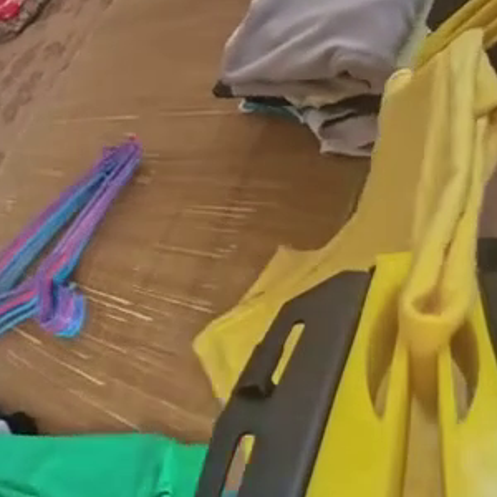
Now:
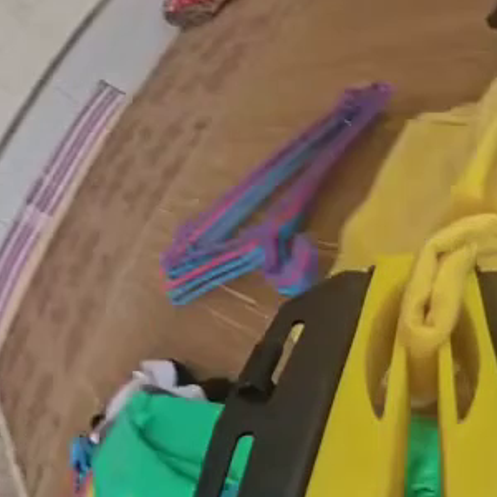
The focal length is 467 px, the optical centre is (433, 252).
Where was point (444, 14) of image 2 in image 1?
[201, 67]
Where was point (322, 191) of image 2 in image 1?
[89, 241]
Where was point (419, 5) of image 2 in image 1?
[184, 55]
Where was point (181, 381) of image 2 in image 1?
out of view
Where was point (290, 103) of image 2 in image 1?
[70, 148]
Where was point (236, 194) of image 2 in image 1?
[20, 244]
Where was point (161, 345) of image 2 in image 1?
out of view
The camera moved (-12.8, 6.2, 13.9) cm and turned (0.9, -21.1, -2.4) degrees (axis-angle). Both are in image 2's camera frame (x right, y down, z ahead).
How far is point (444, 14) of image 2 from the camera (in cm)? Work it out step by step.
In image 1: (201, 67)
Lens distortion: too large to triangulate
Depth by eye ≈ 73.0 cm
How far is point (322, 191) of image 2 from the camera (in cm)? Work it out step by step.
In image 1: (89, 241)
Lens distortion: too large to triangulate
Depth by eye ≈ 65.3 cm
